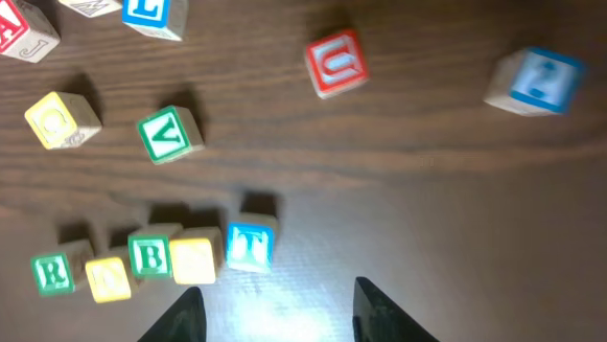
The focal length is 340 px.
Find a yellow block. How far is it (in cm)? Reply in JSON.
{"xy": [48, 116], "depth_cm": 23.0}
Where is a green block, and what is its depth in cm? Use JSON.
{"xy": [50, 267], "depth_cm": 24.9}
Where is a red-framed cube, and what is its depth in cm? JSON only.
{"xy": [333, 55], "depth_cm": 20.2}
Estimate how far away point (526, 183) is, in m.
0.23
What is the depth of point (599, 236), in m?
0.23
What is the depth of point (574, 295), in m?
0.24
